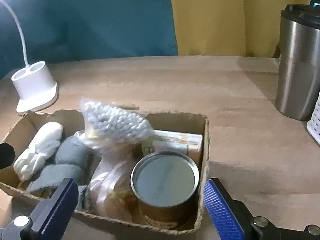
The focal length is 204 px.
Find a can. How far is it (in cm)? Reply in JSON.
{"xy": [165, 190], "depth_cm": 15.2}
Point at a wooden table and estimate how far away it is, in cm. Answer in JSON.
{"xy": [242, 167], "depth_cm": 22.0}
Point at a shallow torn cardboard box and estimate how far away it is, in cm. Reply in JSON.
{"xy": [204, 137], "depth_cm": 18.7}
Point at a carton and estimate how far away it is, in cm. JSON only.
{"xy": [178, 142], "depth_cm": 20.2}
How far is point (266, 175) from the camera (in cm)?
20.3
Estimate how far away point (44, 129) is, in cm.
25.9
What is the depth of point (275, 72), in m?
0.35
